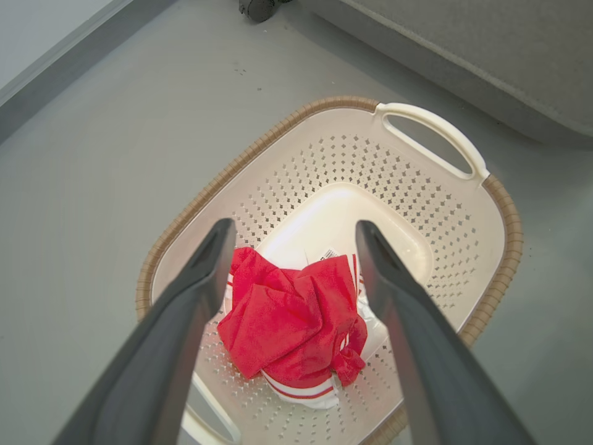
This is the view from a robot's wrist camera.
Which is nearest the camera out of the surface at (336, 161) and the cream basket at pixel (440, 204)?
The cream basket at pixel (440, 204) is closest.
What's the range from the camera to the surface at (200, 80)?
Roughly 52 cm.
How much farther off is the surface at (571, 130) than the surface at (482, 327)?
Roughly 9 cm.
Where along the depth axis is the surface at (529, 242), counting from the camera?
Somewhere near 38 cm.
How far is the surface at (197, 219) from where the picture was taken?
Depth: 28 cm.
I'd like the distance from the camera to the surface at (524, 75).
The camera is 29 cm from the surface at (524, 75).
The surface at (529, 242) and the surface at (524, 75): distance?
Estimated: 21 cm.
